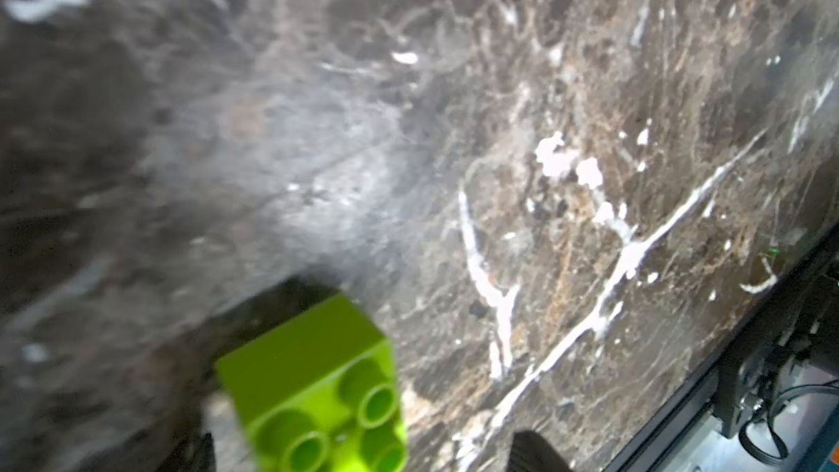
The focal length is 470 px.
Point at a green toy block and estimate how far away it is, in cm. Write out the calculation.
Position in the image: (312, 378)
Endpoints: (250, 446), (396, 387)
Span in the image = √((396 - 250)² + (446 - 387)²) = 157 px
Physical span ≈ 2.9 cm
Depth = focal length × physical span / span in the image = 470 × 2.9 / 157 = 8.7 cm
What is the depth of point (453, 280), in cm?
12.8
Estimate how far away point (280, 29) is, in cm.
8.4
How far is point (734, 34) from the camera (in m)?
0.172
